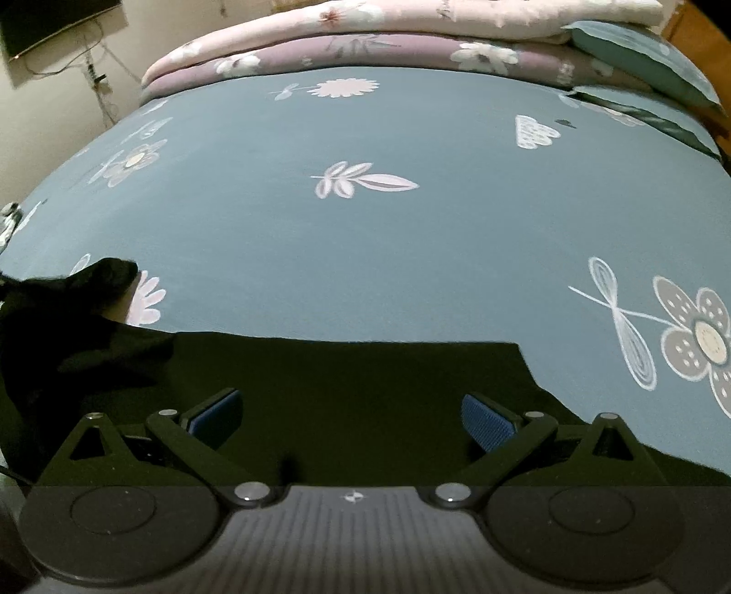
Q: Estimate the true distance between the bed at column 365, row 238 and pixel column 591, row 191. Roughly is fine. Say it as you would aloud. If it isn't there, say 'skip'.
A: twenty-eight centimetres
